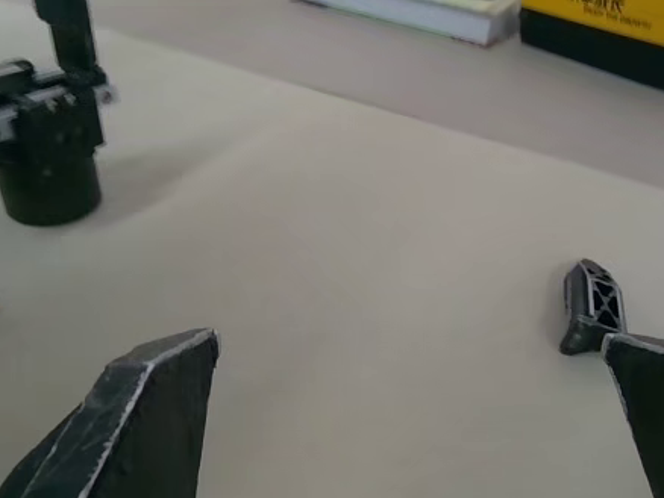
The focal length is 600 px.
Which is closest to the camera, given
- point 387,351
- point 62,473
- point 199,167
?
point 62,473

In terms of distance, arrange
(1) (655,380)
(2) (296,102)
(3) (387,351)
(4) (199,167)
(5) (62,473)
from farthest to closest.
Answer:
(2) (296,102) → (4) (199,167) → (3) (387,351) → (1) (655,380) → (5) (62,473)

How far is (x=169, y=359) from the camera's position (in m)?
0.081

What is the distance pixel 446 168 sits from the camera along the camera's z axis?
379 mm

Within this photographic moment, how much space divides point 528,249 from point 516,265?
0.060ft

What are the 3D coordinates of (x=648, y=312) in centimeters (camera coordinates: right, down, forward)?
(15.1, 3.0, 27.3)

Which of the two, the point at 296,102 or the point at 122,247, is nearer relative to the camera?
the point at 122,247

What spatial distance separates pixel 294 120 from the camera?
1.390ft

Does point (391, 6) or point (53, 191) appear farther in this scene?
point (391, 6)

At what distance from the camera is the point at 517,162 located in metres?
0.394

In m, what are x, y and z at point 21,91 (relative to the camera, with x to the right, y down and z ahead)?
(-0.139, -0.071, 0.282)

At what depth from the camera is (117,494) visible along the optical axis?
0.063 m

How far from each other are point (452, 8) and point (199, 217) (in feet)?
1.359

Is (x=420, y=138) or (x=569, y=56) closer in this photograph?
(x=420, y=138)

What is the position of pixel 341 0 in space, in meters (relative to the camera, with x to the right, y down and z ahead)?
(0.012, -0.269, 0.662)

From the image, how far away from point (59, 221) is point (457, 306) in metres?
0.197

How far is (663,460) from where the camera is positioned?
0.082 meters

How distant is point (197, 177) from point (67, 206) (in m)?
0.074

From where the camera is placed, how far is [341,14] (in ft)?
2.158

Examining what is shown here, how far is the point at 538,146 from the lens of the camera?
0.420m

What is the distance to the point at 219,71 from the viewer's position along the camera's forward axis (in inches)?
19.25

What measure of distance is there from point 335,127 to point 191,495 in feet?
1.159

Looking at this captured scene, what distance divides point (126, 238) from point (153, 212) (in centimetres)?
2.6
